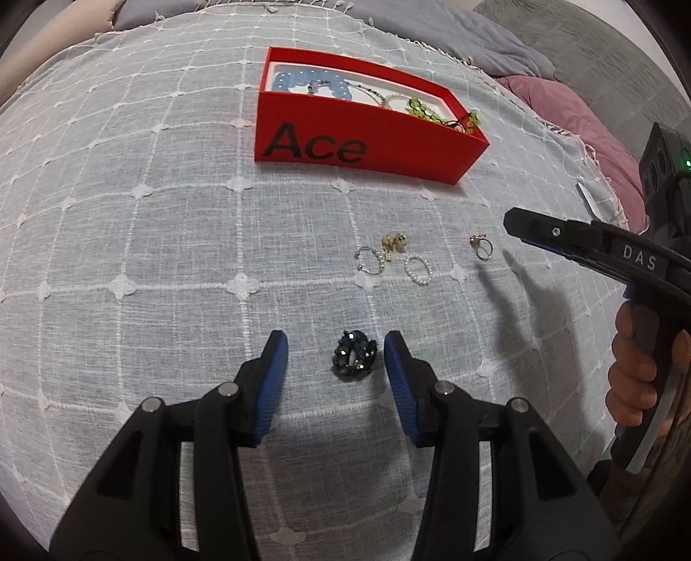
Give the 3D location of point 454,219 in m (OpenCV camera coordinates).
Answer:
(0.097, -0.042, 0.196)

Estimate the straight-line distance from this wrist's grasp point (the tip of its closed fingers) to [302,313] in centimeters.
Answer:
2.2

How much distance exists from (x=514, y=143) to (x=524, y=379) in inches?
14.72

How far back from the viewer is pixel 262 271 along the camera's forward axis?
0.464 feet

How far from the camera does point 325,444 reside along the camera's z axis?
0.111 metres

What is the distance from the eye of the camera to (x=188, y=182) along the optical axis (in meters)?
0.151

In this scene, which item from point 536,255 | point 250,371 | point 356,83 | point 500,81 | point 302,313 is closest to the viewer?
point 250,371

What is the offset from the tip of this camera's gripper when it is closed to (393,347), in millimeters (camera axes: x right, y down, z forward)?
(25, -4, -24)

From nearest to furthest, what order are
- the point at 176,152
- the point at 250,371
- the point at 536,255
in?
the point at 250,371 < the point at 176,152 < the point at 536,255

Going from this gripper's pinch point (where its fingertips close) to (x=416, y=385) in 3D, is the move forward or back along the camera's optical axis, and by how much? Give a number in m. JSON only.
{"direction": "back", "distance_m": 0.051}

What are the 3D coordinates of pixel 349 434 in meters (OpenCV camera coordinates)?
(0.008, 0.082, 0.116)

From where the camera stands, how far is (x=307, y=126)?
15.1 centimetres

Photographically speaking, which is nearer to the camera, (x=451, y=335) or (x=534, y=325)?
(x=451, y=335)

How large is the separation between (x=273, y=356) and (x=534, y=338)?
8.05 inches

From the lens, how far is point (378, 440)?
0.384 feet

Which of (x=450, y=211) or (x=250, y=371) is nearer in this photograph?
(x=250, y=371)

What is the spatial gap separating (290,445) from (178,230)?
0.133 m

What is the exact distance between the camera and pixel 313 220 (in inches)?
6.39

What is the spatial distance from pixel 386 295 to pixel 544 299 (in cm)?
17.2

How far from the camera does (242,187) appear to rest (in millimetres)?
160

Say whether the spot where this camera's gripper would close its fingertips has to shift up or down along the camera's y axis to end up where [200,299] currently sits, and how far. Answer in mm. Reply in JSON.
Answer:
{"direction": "up", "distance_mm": 21}

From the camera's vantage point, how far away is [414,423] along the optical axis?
0.066 metres

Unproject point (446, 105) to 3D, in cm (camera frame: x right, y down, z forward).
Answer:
(11.2, -16.7, 21.1)

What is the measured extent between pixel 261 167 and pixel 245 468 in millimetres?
182

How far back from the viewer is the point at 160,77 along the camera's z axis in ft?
0.647

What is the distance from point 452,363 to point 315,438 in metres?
0.092

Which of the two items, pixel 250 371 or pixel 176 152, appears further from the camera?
pixel 176 152
